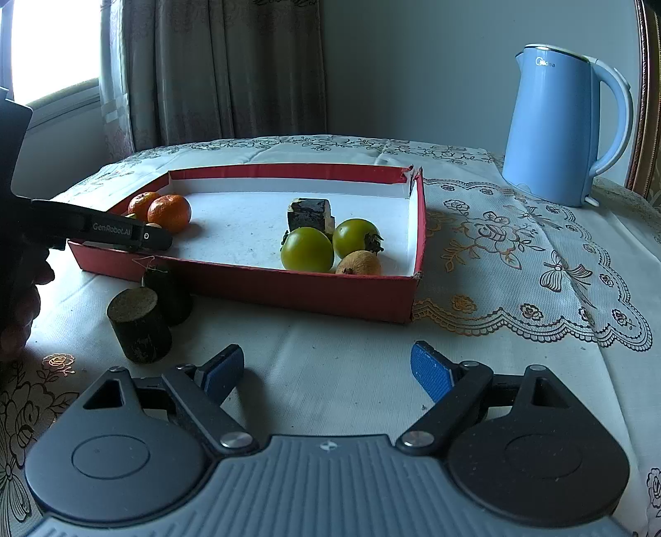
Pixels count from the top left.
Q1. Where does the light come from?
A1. Daylight comes in through a window at the upper left.

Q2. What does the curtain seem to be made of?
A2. Fabric

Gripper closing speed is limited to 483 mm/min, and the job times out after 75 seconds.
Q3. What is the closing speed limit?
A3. The gripper closing speed is limited to 483 mm/min.

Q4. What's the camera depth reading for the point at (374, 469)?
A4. 4.9 centimeters.

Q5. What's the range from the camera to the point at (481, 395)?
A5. 7.6 centimeters.

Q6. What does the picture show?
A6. A gripper is over a table with an embroidered cloth, where a shallow red and white box holds some fruit and a blue kettle stands behind it.

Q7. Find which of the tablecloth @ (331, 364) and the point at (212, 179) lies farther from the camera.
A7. The point at (212, 179).

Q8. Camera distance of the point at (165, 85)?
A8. 67.0 centimeters.

